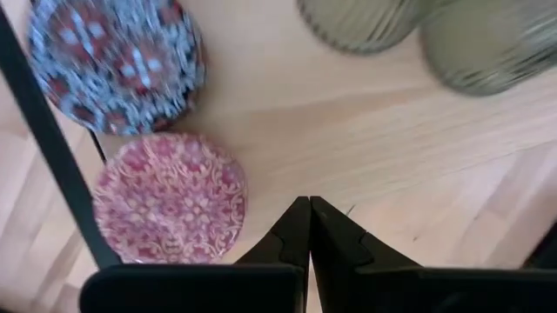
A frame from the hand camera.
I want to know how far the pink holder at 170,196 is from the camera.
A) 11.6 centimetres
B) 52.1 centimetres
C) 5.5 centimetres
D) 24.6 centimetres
A) 11.6 centimetres

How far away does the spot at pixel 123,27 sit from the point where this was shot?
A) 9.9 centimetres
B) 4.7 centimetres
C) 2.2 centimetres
A) 9.9 centimetres

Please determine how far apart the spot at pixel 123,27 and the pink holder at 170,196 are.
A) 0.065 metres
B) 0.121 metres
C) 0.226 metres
A) 0.065 metres

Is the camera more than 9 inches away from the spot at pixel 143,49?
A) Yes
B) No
B) No

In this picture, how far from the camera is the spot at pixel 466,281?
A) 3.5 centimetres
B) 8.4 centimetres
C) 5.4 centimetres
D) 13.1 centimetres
A) 3.5 centimetres

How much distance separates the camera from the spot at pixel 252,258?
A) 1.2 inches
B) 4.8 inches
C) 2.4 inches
C) 2.4 inches

